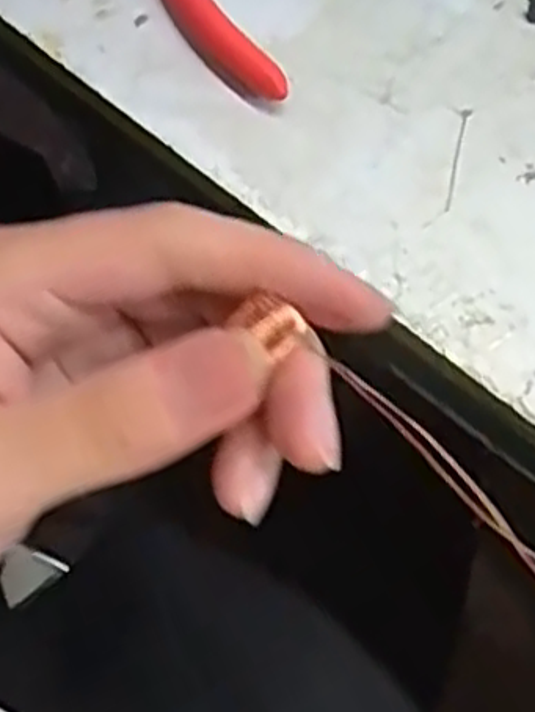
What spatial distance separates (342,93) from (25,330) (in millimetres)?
129

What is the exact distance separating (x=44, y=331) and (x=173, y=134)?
93mm

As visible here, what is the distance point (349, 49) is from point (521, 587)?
773 millimetres

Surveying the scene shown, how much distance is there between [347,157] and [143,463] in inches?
4.83

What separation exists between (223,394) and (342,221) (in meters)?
0.10

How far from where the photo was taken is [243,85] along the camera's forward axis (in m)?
0.26

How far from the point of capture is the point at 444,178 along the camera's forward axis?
0.27 m

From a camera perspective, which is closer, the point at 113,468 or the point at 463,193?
the point at 113,468

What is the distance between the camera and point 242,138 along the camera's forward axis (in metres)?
0.26

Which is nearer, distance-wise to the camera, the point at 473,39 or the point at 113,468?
the point at 113,468

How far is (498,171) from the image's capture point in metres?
0.27

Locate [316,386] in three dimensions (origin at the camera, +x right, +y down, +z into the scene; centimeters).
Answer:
(1.0, 0.6, 19.7)

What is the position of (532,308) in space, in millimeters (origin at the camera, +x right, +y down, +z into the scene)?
(72, -14, 263)

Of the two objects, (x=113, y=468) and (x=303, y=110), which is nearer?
(x=113, y=468)

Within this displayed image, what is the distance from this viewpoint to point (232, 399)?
0.18 meters

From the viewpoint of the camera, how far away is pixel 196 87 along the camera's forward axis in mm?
264

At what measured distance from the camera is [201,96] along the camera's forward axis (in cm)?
26.3

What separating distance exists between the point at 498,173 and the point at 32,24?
14.7 cm

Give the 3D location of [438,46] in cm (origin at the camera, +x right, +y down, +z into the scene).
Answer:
(5.3, -9.5, 28.0)

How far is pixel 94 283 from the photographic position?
188 millimetres

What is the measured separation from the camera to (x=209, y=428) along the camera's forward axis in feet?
0.59
